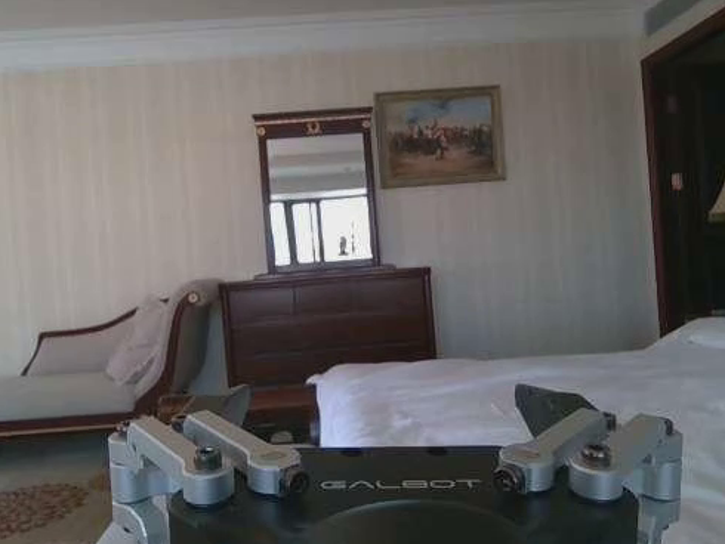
(1) Please tell me the depth of the surface at 687,414 as seen from the camera.
Solution: ~1.06 metres
(2) Please report the distance between the lens and the surface at 139,346.
Solution: ~3.07 metres
(3) Can you tell how far the surface at 713,138 is from the camera?
Solution: ~3.66 metres
(4) Depth of the surface at 520,277 from the viewer?
Solution: ~3.77 metres
(5) How far off is the surface at 37,271 from whoever took this picture?
Solution: ~3.54 metres
